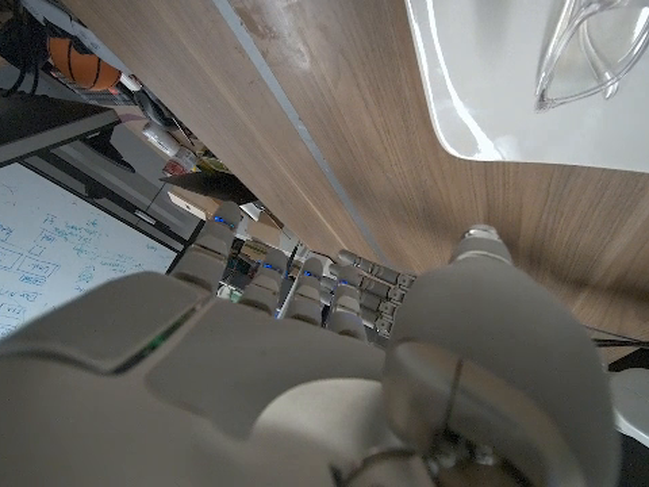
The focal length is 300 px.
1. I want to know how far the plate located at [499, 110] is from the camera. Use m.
Roughly 0.207m.
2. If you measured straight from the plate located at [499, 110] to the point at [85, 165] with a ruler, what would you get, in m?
2.037m
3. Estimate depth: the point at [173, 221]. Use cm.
The depth is 209.7cm.
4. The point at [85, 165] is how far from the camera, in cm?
I'd say 171.1cm.
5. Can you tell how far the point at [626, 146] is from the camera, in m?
It's 0.181m away.
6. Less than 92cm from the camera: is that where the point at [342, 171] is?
yes
